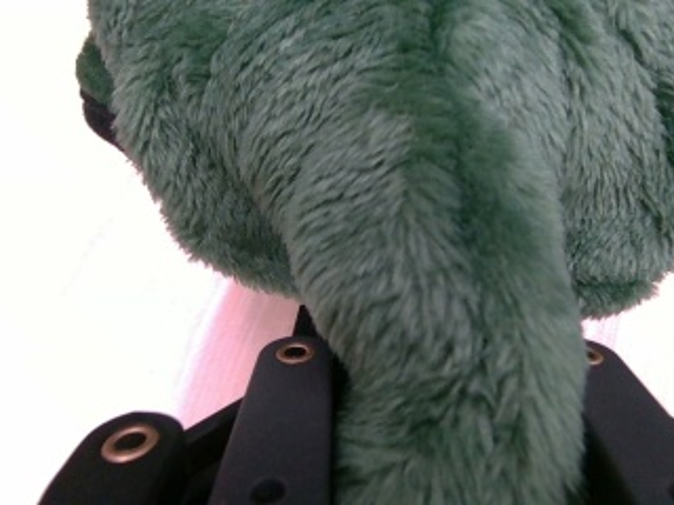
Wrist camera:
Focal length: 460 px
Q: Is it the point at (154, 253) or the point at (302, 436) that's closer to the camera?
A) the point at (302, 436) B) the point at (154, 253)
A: A) the point at (302, 436)
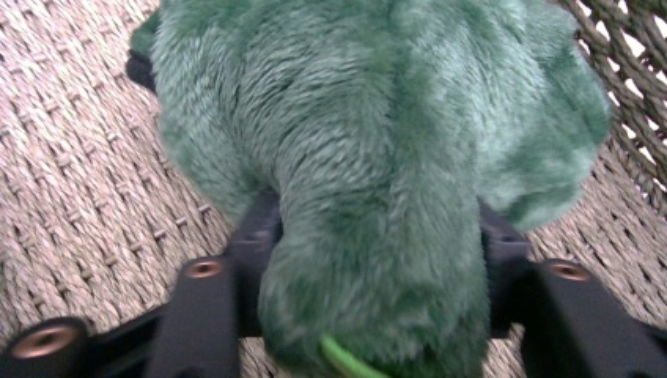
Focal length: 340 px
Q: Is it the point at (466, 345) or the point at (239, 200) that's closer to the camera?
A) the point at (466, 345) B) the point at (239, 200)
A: A) the point at (466, 345)
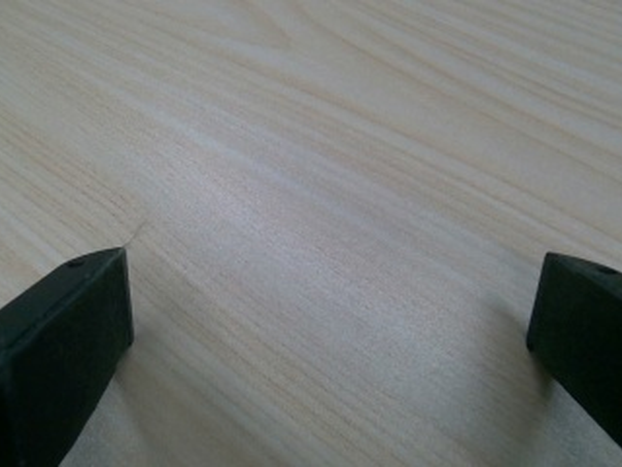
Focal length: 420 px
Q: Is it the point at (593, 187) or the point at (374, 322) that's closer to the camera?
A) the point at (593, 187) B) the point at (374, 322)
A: B) the point at (374, 322)
